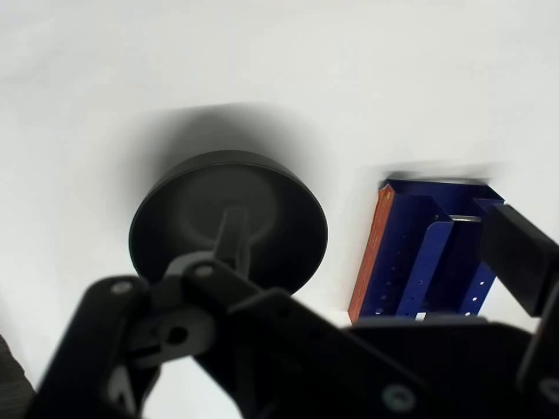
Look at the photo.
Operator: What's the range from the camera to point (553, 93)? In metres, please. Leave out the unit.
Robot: 0.38
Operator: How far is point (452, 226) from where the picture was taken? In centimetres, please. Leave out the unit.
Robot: 39
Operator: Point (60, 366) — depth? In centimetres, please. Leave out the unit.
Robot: 8
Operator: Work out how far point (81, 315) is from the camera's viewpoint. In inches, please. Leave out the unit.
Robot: 4
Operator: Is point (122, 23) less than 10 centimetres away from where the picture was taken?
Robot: no
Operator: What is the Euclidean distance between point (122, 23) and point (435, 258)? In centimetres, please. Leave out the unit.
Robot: 32
